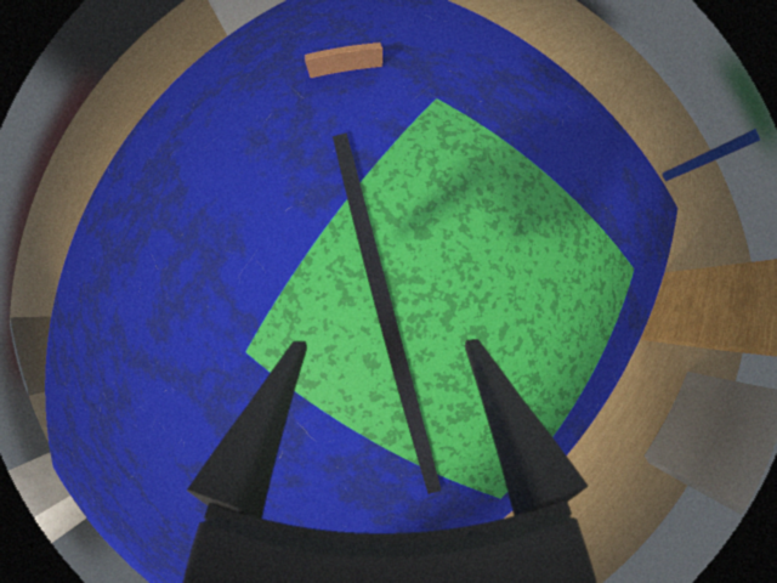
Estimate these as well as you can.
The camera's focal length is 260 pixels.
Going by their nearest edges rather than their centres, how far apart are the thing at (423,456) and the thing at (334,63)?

83 mm

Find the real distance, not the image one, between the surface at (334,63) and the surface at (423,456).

338 mm

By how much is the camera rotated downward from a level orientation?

88°

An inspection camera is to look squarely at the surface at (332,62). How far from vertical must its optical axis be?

90°

